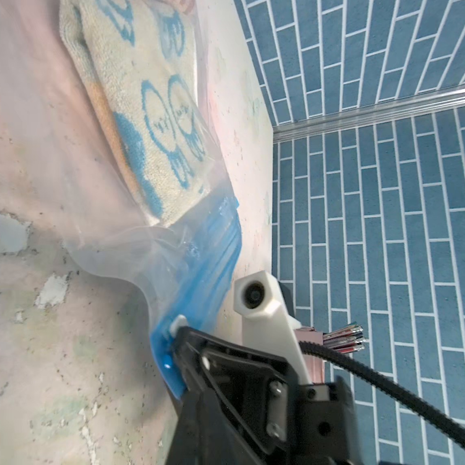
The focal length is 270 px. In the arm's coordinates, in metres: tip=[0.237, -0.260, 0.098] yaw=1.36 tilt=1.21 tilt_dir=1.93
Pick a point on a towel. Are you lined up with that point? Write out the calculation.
Towel: pixel (128, 39)
Where the gripper would land if lowered vertically: (31, 357)
Gap right in the image ~ 0.043 m
Gap up in the image ~ 0.175 m
Image right, in the arm's axes = (cos(yaw), sin(yaw)) = (cos(1.36), sin(1.36)) = (0.209, 0.978)
Image up, in the arm's axes = (-sin(yaw), cos(yaw)) = (-0.978, 0.209)
Move = gap right * image right + gap up * image up = 0.043 * (0.209, 0.978) + 0.175 * (-0.978, 0.209) = (-0.162, 0.079) m
Goal = tip + move = (0.237, -0.260) + (-0.162, 0.079) = (0.075, -0.181) m
Distance to move = sqrt((-0.162)**2 + 0.079**2) = 0.180 m
Lined up (within 0.02 m)? 0.180 >= 0.02, so no
